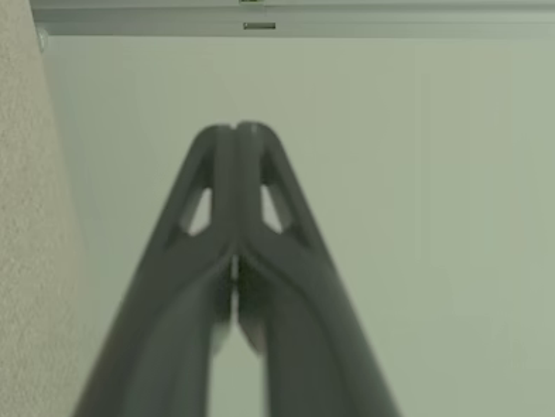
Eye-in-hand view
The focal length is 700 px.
In this image, the depth of point 160,140 is roughly 79 centimeters.
The distance from the camera to point 319,77 is 73 centimeters.
The distance from the camera to point 407,207 is 83 centimeters.
Point 446,185 appears at a camera distance of 81 centimeters.
Point 518,81 sits 72 centimeters from the camera.
The z-distance from the camera to point 57,388 is 43 centimeters.
From the lens, point 434,61 is about 71 centimeters away.
